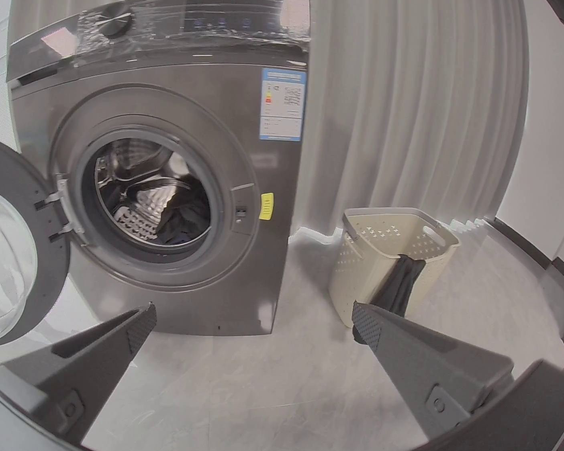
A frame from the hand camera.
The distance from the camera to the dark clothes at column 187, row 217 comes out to 50.3 centimetres.
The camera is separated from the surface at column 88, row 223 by 33.2 centimetres.
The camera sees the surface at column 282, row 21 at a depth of 21.3 centimetres.
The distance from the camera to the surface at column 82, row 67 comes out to 17.5 centimetres.
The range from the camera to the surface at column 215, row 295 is 49.0 centimetres.
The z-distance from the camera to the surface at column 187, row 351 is 55.3 centimetres.
